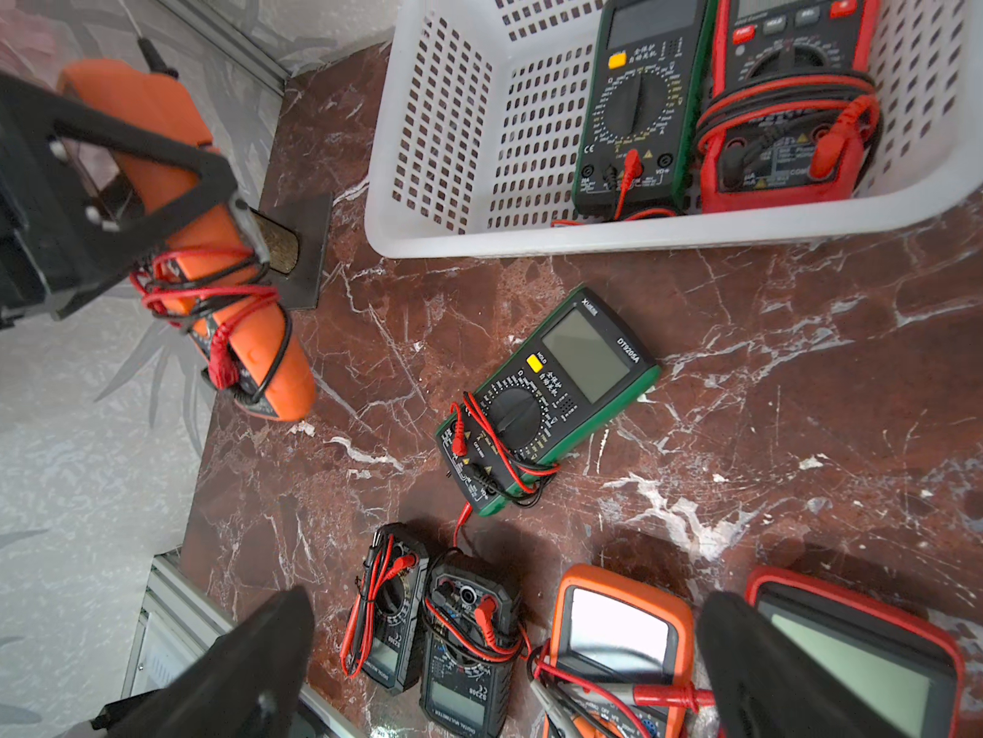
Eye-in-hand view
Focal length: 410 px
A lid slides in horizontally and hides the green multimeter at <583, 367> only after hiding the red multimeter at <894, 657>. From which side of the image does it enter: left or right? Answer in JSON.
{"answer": "right"}
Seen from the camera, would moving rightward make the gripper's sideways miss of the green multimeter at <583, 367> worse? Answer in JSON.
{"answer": "no"}
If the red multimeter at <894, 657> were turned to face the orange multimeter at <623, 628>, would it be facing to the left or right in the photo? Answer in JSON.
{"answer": "left"}
